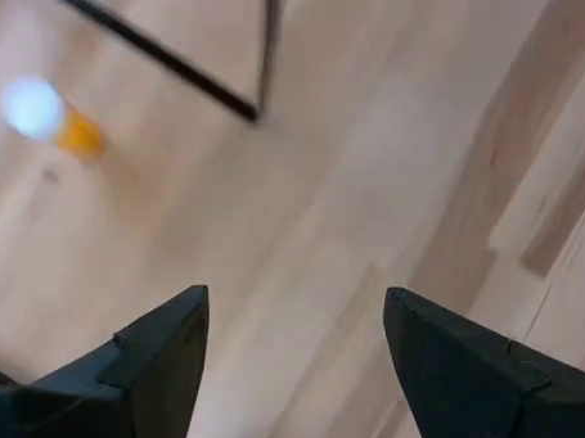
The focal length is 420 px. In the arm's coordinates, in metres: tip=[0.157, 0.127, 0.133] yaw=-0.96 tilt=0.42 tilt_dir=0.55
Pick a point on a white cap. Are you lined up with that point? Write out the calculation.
White cap: at (34, 108)
Where the gripper would land: (277, 281)
Gap right in the image ≈ -0.116 m
Gap up in the image ≈ 0.084 m
Image right, in the arm's axes = (cos(yaw), sin(yaw)) = (cos(-0.96), sin(-0.96)) = (0.574, -0.819)
Image up, in the arm's axes = (-sin(yaw), cos(yaw)) = (0.819, 0.574)
Move = gap right × image right + gap up × image up = -0.116 × (0.574, -0.819) + 0.084 × (0.819, 0.574) = (0.002, 0.143) m
New position = tip + move = (0.157, 0.127) + (0.002, 0.143) = (0.159, 0.270) m
Length of the move = √(0.002² + 0.143²) = 0.143 m
Lined up (within 0.02 m)? 0.143 ≥ 0.02, so no
